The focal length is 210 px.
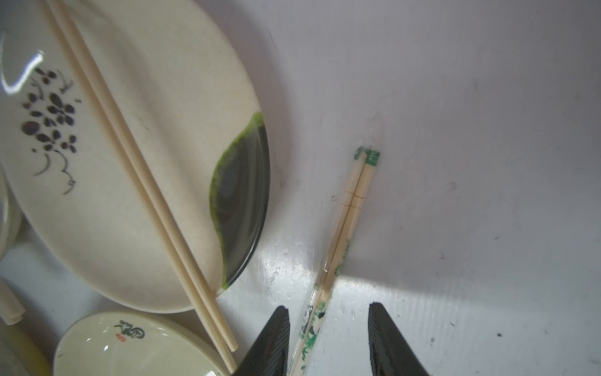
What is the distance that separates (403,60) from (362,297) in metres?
0.110

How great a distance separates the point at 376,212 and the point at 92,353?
21.5 cm

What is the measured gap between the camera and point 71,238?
126 millimetres

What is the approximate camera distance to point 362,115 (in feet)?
0.320

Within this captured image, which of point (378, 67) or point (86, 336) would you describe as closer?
point (378, 67)

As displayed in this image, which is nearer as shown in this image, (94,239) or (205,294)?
(205,294)

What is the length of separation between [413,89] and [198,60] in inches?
3.86

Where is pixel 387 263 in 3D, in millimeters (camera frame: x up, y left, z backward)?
(-32, -36, -109)

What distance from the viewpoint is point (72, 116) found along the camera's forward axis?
4.48 inches

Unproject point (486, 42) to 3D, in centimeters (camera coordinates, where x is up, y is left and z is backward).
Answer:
(5.9, -6.9, -8.5)

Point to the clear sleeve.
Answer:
(313, 320)

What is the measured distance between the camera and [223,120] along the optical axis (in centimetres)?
10.2

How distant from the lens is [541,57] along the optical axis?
83 mm

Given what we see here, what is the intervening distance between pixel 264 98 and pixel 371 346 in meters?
0.106

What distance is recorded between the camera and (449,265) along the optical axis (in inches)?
4.07

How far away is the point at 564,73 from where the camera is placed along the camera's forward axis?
0.271 ft

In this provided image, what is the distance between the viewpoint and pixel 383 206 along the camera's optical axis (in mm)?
103

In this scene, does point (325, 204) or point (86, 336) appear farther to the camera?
point (86, 336)
